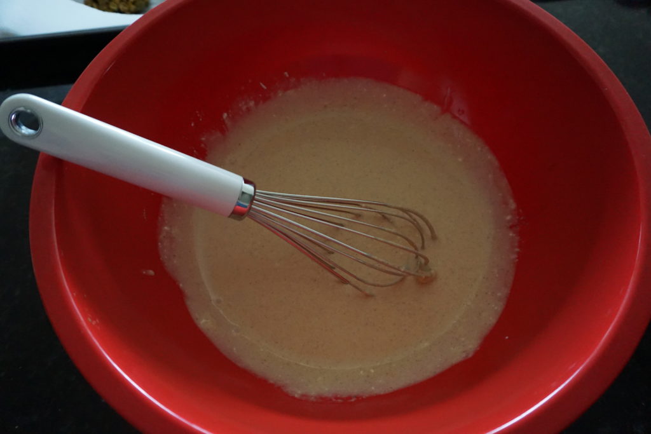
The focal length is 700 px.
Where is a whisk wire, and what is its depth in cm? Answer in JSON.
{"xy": [330, 246], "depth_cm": 47.9}
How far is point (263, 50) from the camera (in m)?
0.48
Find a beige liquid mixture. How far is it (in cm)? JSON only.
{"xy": [306, 297], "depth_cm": 46.6}
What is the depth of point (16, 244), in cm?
46.0
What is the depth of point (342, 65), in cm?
50.6
